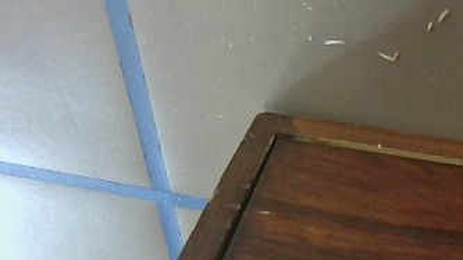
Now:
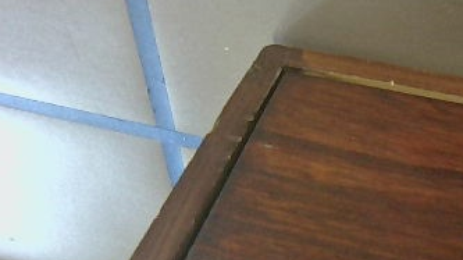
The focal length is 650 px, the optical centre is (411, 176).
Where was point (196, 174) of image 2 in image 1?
[199, 243]
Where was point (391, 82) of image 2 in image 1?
[378, 145]
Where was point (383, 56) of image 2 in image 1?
[369, 120]
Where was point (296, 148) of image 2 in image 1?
[292, 213]
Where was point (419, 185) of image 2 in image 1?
[408, 245]
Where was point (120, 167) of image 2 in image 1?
[115, 227]
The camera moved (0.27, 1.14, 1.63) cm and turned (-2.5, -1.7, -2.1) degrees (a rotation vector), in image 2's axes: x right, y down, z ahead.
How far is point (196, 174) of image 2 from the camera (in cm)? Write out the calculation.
Same point in image 1: (199, 243)
Lens distortion: small
Without the rotation = (199, 243) rotated by (2.5, 1.7, 2.1) degrees = (219, 207)
Shift in y = 207 - 174 = 33 px
Pixels from centre = 207 - 176 = 31 px
Depth = (focal length * move down - pixels from centre * move ahead) / shift = (650 * 1.14 - 31 * 1.63) / 33 = (741 - 50.53) / 33 = 690.47 / 33 = 20.9 cm
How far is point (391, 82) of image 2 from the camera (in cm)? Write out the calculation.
Same point in image 1: (378, 145)
Lens distortion: small
Without the rotation = (378, 145) rotated by (2.5, 1.7, 2.1) degrees = (399, 116)
Shift in y = 116 - 82 = 34 px
Pixels from centre = 116 - 176 = -60 px
Depth = (focal length * move down - pixels from centre * move ahead) / shift = (650 * 1.14 - (-60) * 1.63) / 34 = (741 - (-97.8)) / 34 = 838.8 / 34 = 24.7 cm
